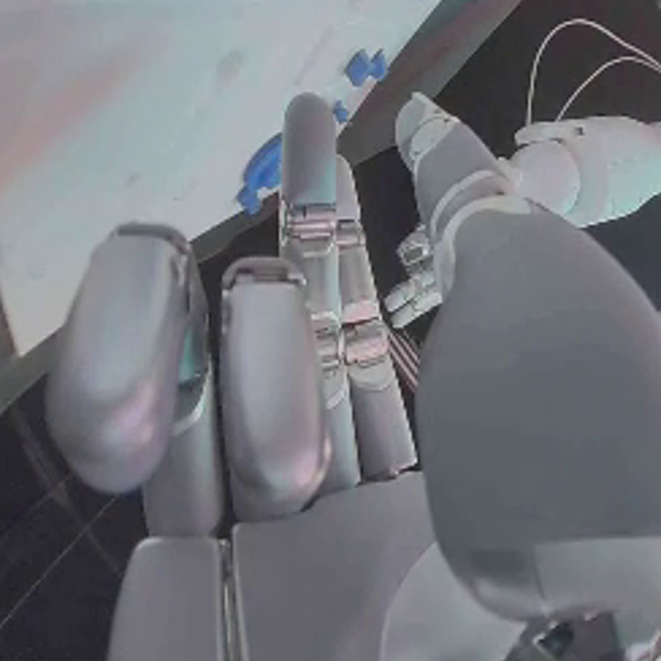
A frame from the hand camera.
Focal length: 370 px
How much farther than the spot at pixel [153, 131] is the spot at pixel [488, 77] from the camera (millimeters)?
464
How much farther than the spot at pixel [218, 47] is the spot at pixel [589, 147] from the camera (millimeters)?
141
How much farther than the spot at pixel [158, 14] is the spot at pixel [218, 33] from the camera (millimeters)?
36
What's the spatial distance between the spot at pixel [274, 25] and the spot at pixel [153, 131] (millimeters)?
86
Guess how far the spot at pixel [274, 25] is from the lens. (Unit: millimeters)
186
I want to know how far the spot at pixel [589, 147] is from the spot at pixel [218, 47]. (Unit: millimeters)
378
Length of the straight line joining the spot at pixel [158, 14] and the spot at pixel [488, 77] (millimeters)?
746
